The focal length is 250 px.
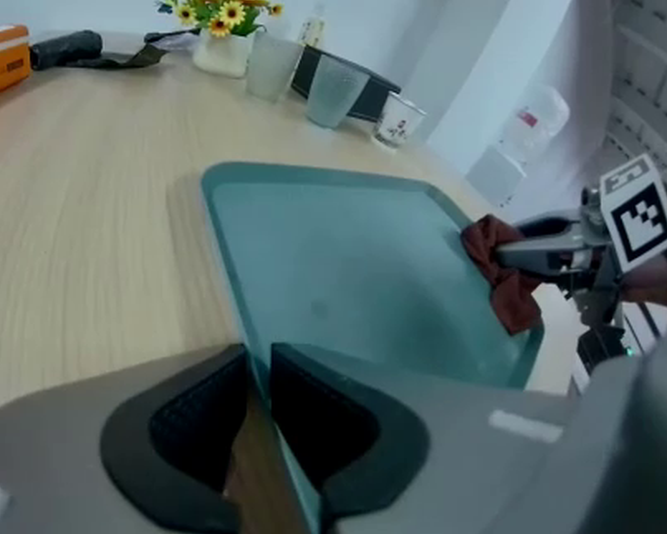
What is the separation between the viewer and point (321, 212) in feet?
0.68

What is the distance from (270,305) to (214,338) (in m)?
0.04

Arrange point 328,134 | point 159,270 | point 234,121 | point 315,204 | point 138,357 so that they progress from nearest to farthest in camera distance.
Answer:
point 138,357
point 159,270
point 315,204
point 234,121
point 328,134

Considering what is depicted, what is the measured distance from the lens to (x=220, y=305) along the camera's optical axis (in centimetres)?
11.5

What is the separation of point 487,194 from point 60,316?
6.092 feet

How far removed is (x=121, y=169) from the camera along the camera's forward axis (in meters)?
0.12

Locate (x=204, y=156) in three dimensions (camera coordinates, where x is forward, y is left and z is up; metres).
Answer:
(0.176, 0.105, 0.093)

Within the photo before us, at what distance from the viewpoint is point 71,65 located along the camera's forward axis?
15.0 cm

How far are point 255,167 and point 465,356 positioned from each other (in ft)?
0.72

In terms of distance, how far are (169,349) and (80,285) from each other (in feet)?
0.18

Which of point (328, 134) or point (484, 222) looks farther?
point (328, 134)

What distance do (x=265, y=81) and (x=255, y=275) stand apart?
0.34m

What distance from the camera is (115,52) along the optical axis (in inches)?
9.01

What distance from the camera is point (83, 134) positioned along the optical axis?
0.384 feet

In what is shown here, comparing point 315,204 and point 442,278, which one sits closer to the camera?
point 315,204

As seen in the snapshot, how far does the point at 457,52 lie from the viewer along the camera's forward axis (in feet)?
2.58

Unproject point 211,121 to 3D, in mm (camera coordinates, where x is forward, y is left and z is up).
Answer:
(216, 125, 157)

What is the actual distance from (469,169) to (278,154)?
1.50 m

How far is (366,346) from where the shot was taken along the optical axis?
150 millimetres

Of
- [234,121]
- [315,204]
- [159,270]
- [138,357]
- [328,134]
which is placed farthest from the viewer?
[328,134]

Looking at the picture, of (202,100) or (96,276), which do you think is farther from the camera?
(202,100)

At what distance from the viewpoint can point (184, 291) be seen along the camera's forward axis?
0.11 meters

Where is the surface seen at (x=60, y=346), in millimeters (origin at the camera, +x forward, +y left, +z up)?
(62, 105, -39)
